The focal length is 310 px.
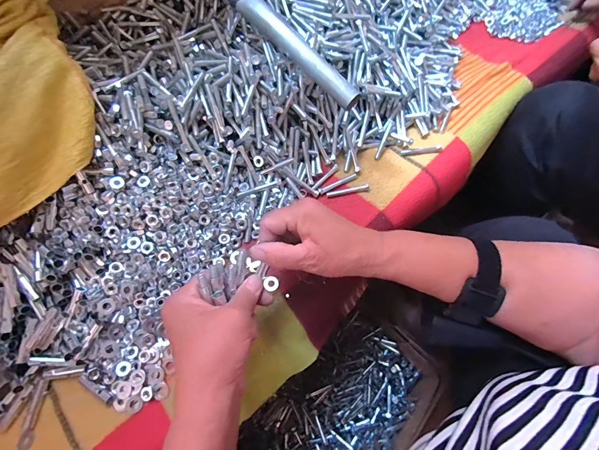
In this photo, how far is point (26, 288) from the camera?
0.324 meters

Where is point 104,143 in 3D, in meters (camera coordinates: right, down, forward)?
(-0.212, -0.088, 0.333)

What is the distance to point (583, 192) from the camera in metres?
0.472

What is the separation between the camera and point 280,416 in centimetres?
60.8

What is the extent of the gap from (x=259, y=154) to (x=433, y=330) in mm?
282

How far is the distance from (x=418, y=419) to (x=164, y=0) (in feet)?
2.675

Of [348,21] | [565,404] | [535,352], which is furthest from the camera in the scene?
[348,21]

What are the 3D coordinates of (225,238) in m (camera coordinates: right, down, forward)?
(-0.090, 0.017, 0.376)

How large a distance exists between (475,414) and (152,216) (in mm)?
372

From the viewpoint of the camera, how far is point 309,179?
0.413 m

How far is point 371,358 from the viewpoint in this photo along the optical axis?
0.628 m

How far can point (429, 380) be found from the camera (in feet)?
2.072

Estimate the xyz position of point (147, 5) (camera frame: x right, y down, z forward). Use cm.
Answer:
(-21.1, -30.4, 42.7)

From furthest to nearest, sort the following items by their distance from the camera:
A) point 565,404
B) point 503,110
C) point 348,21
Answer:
point 503,110
point 348,21
point 565,404

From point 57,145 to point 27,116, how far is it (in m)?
0.031

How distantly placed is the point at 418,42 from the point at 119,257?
53.4cm

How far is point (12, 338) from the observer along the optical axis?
32.5cm

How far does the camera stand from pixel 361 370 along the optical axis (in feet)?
1.922

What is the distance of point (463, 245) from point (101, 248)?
0.382 m

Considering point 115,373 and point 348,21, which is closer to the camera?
point 115,373

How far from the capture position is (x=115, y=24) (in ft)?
1.345

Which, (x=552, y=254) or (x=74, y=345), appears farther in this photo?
(x=74, y=345)

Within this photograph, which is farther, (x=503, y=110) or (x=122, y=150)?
(x=503, y=110)
